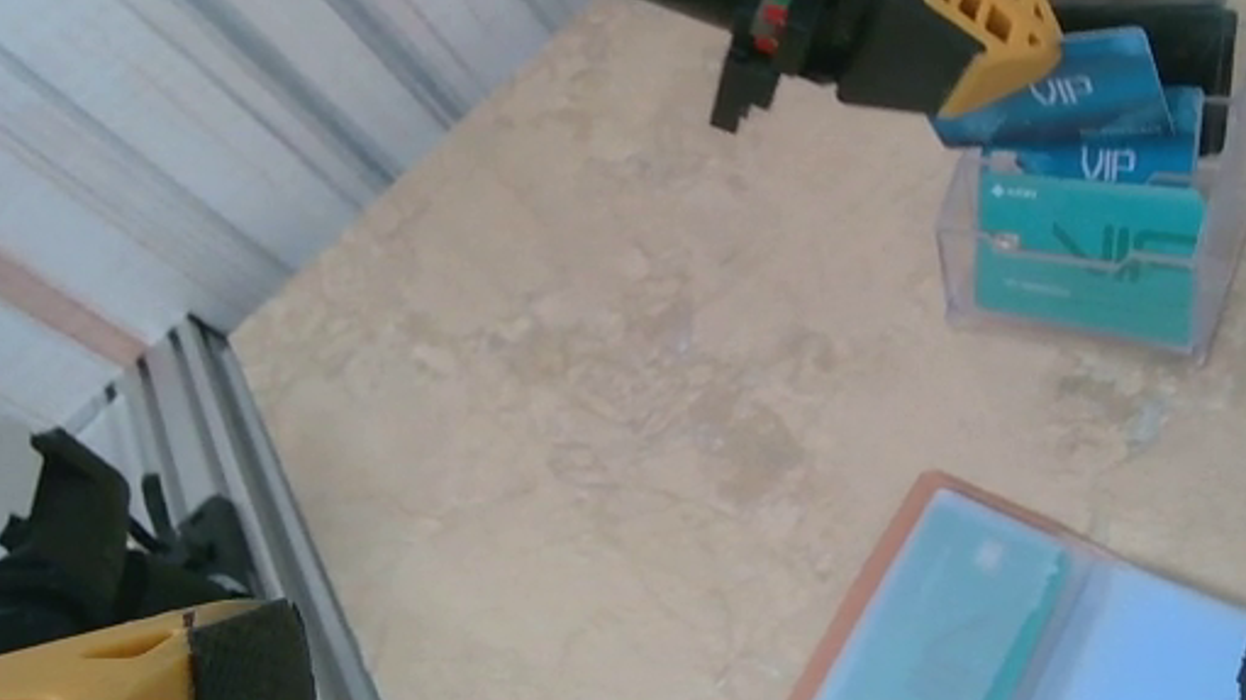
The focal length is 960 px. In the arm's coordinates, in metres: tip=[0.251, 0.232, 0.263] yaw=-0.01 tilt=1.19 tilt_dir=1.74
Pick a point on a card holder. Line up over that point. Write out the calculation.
Card holder: pixel (1086, 698)
Going straight down, the gripper lands: below the picture
Error right in the picture ≈ 0.004 m
Error up in the picture ≈ 0.063 m
Picture right, in the arm's axes = (cos(yaw), sin(yaw)) = (cos(-0.01), sin(-0.01)) = (1.000, -0.010)
Picture up, in the arm's axes = (-sin(yaw), cos(yaw)) = (0.010, 1.000)
Move = error right · picture right + error up · picture up = 0.004 · (1.000, -0.010) + 0.063 · (0.010, 1.000) = (0.005, 0.063) m
Target = tip + move = (0.251, 0.232) + (0.005, 0.063) = (0.256, 0.295) m
Distance to move = √(0.005² + 0.063²) = 0.063 m
Lined up before the move (within 0.02 m)? 0.063 ≥ 0.02, so no
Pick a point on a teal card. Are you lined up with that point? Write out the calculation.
Teal card: pixel (964, 650)
Going straight down, the gripper lands: below the picture
Error right in the picture ≈ -0.033 m
Error up in the picture ≈ 0.084 m
Picture right, in the arm's axes = (cos(yaw), sin(yaw)) = (cos(-0.01), sin(-0.01)) = (1.000, -0.010)
Picture up, in the arm's axes = (-sin(yaw), cos(yaw)) = (0.010, 1.000)
Move = error right · picture right + error up · picture up = -0.033 · (1.000, -0.010) + 0.084 · (0.010, 1.000) = (-0.032, 0.084) m
Target = tip + move = (0.251, 0.232) + (-0.032, 0.084) = (0.219, 0.316) m
Distance to move = √((-0.032)² + 0.084²) = 0.090 m
Lined up (within 0.02 m)? 0.090 ≥ 0.02, so no
